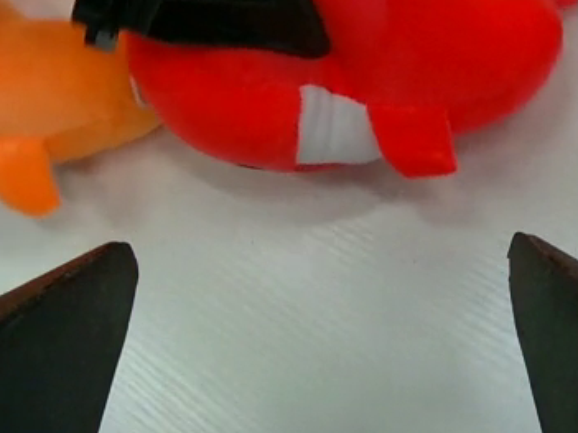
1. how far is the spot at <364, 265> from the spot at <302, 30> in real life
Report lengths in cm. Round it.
12 cm.
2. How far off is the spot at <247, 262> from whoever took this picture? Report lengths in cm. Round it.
33 cm.
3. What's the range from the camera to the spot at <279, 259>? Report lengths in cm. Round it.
33 cm.
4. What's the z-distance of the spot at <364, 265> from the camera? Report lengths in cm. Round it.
32 cm.
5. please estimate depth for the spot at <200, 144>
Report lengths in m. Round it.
0.27 m.
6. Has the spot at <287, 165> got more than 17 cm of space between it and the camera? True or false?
True.
